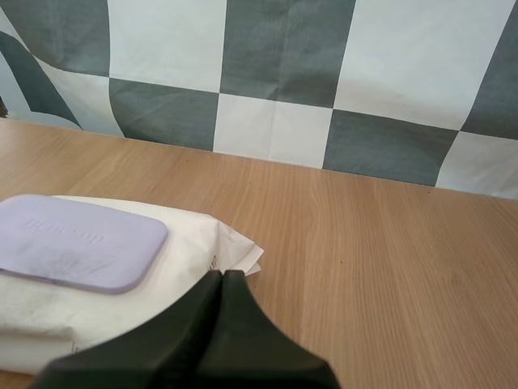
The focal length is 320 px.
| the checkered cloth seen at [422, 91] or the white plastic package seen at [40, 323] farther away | The checkered cloth. |
